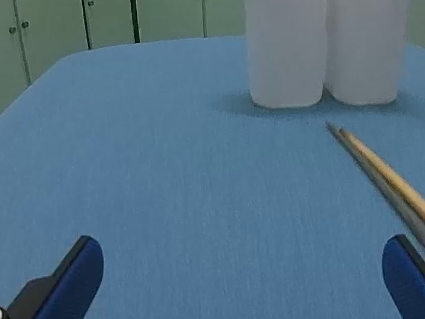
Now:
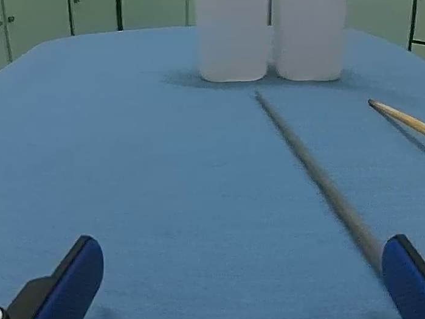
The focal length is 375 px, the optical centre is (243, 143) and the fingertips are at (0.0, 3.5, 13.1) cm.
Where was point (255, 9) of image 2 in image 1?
[311, 29]
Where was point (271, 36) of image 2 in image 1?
[326, 57]
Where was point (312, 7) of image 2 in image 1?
[376, 27]
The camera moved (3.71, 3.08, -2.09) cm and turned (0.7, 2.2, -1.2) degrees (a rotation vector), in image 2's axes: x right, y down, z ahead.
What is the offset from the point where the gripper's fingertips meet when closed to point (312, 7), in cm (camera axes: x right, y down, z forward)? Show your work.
In image 1: (376, 27)
Lens distortion: too large to triangulate
Depth by eye ~ 32.3 cm
Right of the camera ~ 6.4 cm
Down from the camera ~ -12.4 cm
From the fingertips = (right, down, depth) - fingertips = (6.4, -12.4, 32.3) - (0.0, 3.5, 13.1) = (6.4, -15.9, 19.2) cm
Between the fingers? no
